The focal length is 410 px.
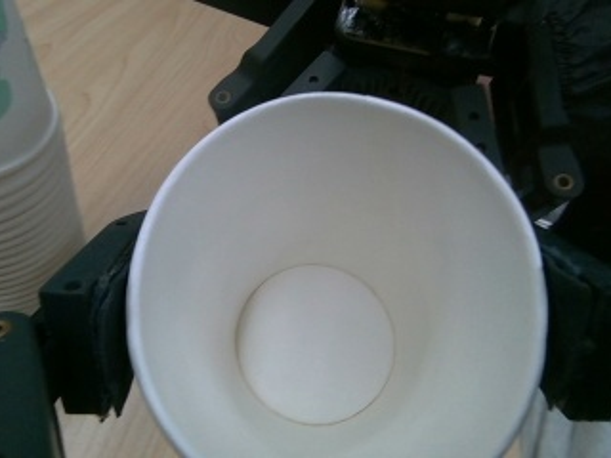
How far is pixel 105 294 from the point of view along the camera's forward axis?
6.6 centimetres

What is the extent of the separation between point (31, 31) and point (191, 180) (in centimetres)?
39.5

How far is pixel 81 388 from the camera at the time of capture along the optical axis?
2.59 inches

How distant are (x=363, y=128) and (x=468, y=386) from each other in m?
0.05

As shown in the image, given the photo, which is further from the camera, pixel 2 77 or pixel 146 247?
pixel 2 77

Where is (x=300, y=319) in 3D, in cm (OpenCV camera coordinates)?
(-0.2, 2.5, 11.3)

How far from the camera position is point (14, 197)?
0.470 feet

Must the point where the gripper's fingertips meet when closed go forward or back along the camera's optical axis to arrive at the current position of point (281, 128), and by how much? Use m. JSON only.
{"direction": "back", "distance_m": 0.031}

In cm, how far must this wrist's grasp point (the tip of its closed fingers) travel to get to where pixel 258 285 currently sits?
1.8

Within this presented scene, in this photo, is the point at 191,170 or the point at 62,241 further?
the point at 62,241

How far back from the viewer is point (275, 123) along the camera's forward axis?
81 mm

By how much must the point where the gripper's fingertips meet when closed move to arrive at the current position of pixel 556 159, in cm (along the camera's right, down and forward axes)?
(6.9, -2.6, 0.9)

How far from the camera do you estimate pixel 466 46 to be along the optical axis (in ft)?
0.43

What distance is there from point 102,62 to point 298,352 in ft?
1.15

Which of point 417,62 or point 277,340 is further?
point 417,62

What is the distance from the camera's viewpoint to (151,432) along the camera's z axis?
0.19 metres

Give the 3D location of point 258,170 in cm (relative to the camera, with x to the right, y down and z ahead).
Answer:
(-1.0, -1.2, 8.6)

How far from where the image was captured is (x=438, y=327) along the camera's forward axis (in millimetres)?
92

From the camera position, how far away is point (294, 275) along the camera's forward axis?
118 millimetres

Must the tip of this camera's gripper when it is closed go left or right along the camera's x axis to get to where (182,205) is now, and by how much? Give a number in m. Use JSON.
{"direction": "left", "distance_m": 0.025}

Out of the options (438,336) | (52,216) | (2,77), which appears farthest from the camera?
(52,216)

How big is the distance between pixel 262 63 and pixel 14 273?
13.9cm

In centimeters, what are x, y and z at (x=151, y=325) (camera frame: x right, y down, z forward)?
(-2.7, 1.7, 7.0)

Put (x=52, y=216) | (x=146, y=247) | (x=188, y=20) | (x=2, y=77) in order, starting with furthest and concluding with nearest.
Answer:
1. (x=188, y=20)
2. (x=52, y=216)
3. (x=2, y=77)
4. (x=146, y=247)

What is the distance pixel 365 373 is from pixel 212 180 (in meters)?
0.06

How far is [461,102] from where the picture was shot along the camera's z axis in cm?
13.3
